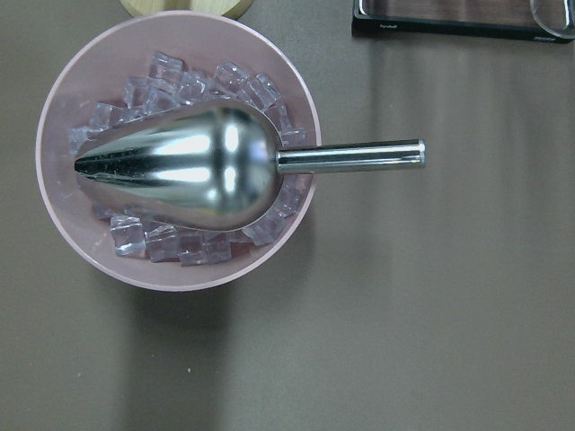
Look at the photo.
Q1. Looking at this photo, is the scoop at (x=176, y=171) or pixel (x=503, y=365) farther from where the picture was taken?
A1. Pixel (x=503, y=365) is deeper.

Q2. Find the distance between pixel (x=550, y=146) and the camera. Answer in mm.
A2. Pixel (x=550, y=146) sits about 388 millimetres away.

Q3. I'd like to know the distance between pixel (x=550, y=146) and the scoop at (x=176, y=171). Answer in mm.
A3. It comes to 340 millimetres.

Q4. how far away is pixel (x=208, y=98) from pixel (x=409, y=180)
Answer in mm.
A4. Estimated: 193 millimetres.

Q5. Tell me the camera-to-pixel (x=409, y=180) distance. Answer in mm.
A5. Pixel (x=409, y=180) sits about 385 millimetres away.

